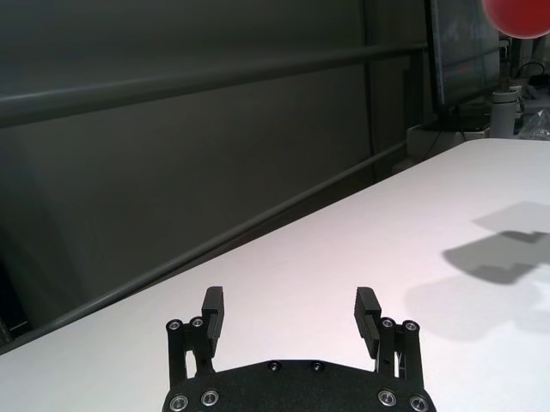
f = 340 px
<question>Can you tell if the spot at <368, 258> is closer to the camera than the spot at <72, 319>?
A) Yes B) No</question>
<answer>A</answer>
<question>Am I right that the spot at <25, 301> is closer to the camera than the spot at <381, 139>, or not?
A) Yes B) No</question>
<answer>A</answer>
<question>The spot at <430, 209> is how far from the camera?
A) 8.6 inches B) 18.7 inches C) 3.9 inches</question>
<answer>B</answer>
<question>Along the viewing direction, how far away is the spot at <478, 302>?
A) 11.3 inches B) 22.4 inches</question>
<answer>A</answer>
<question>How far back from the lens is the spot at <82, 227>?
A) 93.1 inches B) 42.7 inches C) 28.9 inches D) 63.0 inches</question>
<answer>C</answer>
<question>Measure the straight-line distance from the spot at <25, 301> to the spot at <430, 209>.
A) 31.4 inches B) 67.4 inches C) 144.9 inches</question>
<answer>A</answer>
